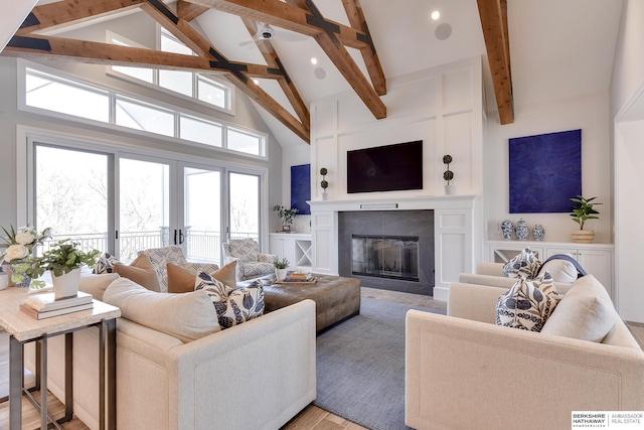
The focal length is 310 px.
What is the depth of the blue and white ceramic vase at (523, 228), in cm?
484.0
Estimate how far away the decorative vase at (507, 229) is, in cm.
494.5
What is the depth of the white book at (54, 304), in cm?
163.6
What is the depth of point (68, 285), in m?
1.686
